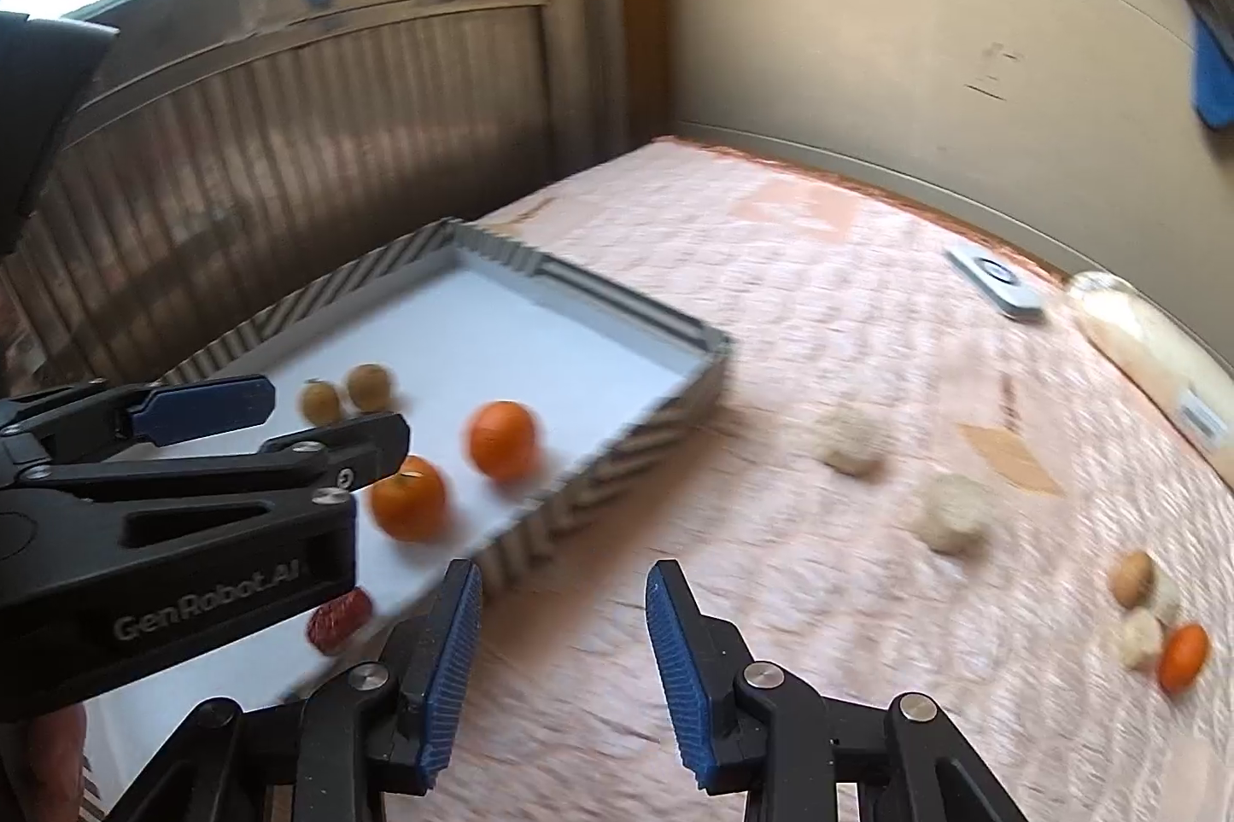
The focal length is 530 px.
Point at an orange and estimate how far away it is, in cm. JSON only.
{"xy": [500, 435], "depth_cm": 19.7}
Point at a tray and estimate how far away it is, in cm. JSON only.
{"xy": [472, 316], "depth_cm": 30.3}
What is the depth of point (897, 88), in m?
0.458
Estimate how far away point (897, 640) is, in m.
0.151
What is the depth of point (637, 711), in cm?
14.9
